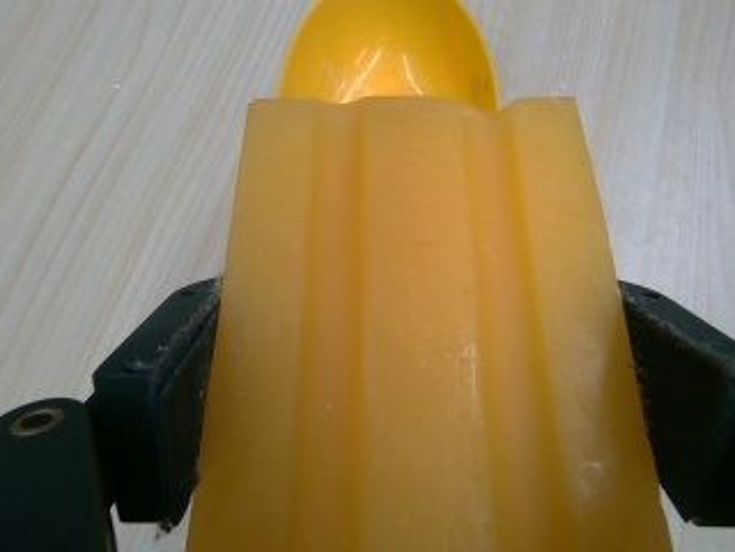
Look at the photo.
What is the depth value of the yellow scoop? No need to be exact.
about 229 millimetres
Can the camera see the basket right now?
no
